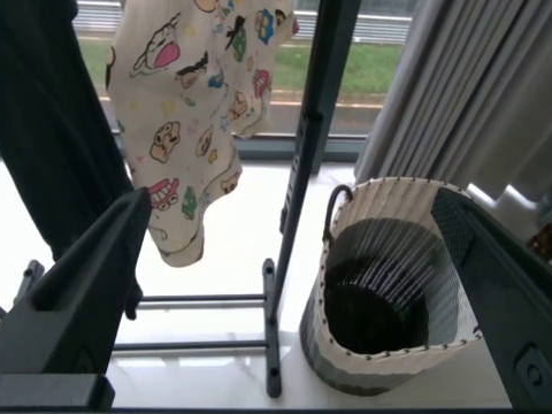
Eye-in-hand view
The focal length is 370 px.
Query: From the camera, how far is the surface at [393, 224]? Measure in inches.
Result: around 37.9 inches
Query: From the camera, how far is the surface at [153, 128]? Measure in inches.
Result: around 14.9 inches
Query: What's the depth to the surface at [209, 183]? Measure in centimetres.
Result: around 51.3 centimetres
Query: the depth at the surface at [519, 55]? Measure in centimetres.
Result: around 97.3 centimetres
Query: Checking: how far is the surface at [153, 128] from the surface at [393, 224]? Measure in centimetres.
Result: around 73.3 centimetres
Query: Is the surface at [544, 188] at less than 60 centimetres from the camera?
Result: no
